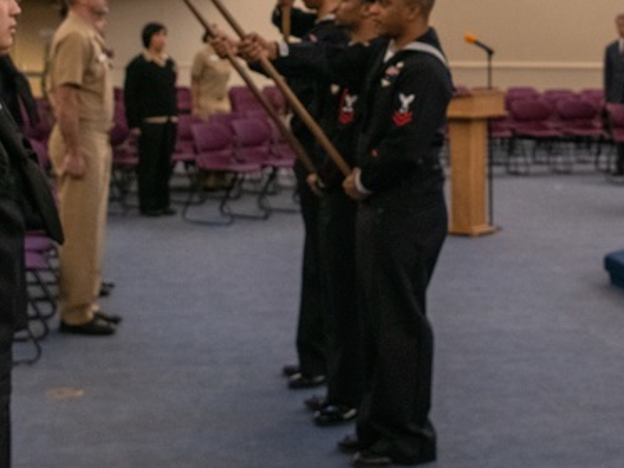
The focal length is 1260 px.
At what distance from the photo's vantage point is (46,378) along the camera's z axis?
5693mm

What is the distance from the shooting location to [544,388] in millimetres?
5430

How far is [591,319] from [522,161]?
353 inches

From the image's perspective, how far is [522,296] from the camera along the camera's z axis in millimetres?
7344

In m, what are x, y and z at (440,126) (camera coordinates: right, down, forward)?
(0.45, -0.38, 4.41)

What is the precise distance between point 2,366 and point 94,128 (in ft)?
14.1

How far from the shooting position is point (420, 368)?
448cm

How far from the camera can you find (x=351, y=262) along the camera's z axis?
16.5ft

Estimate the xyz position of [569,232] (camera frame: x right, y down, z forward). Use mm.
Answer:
(1977, -18, 9727)

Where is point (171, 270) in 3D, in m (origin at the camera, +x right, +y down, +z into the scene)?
(-0.92, 0.24, 8.34)

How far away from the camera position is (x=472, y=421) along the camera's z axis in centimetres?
498

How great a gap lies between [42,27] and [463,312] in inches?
521

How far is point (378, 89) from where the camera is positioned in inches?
180

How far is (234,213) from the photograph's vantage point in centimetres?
1111

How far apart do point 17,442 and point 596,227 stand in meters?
6.23

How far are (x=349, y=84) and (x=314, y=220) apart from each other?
682mm

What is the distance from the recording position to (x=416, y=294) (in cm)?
452

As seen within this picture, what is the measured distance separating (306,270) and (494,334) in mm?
1340
